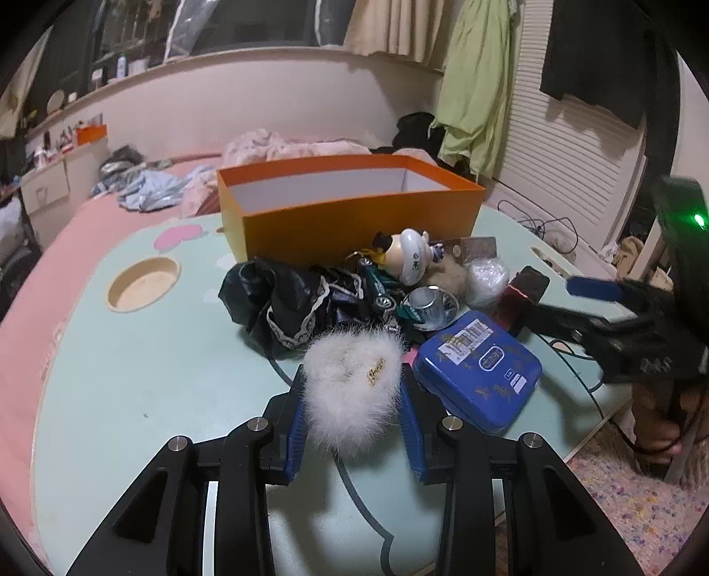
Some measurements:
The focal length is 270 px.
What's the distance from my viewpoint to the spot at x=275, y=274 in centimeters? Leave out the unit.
13.3
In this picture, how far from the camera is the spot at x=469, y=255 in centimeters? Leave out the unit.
18.3
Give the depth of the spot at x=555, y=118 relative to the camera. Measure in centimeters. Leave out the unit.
58.5
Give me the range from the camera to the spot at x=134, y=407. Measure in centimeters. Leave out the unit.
10.4
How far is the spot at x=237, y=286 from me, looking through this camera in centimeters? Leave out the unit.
13.1
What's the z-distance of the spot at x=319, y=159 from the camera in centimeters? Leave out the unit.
26.1
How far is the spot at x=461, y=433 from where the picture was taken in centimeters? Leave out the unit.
6.9
